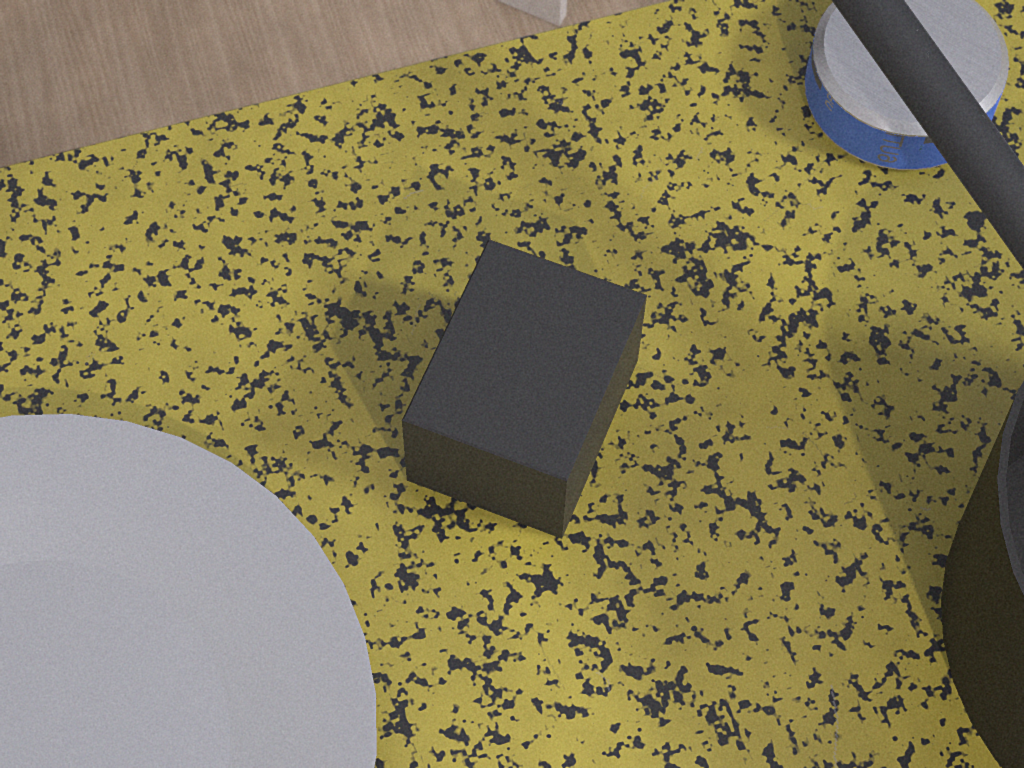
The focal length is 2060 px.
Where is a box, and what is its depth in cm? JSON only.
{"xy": [523, 387], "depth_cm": 79.1}
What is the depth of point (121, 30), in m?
1.89
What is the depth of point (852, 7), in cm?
77.8
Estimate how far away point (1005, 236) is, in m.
0.76
